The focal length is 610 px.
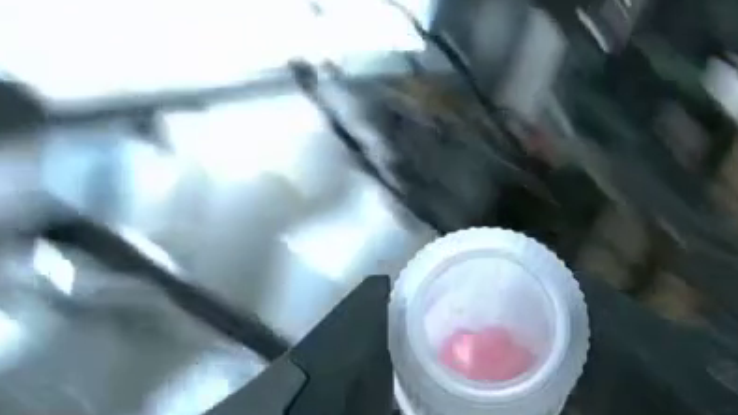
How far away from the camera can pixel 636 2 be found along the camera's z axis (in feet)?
8.962

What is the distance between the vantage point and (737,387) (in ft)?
0.205

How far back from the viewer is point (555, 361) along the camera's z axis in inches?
3.42

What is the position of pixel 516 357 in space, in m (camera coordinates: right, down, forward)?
(0.022, 0.022, 0.089)

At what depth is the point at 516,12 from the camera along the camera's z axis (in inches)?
113.83

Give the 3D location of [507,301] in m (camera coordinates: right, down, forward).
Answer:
(0.022, 0.015, 0.094)

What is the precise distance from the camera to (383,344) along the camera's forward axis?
86mm

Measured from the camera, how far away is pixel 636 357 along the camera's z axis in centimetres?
7.2

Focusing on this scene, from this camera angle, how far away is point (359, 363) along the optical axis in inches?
2.93

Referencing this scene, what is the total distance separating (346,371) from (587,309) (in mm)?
40

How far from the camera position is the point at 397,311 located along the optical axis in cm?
9.6
